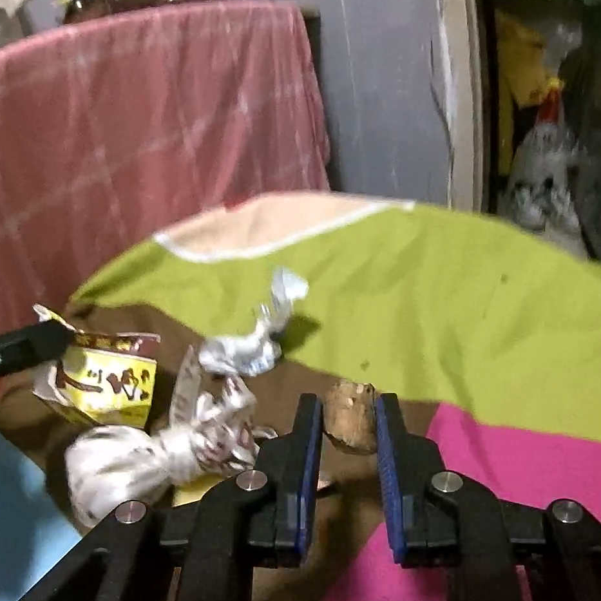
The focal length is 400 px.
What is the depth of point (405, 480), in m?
0.08
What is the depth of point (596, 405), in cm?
15.3
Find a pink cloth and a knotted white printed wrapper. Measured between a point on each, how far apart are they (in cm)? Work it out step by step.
Pink cloth: at (57, 113), depth ≈ 23.7 cm
Knotted white printed wrapper: at (250, 354), depth ≈ 21.0 cm
Offset in the image plane ≈ 26.2 cm
Depth offset = 23.7 - 21.0 = 2.7 cm
Total distance = sqrt(offset in the image plane^2 + depth offset^2) = sqrt(26.2^2 + 2.7^2) = 26.3 cm
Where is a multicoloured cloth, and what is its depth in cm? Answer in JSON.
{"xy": [551, 374], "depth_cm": 17.5}
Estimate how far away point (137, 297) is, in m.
0.27
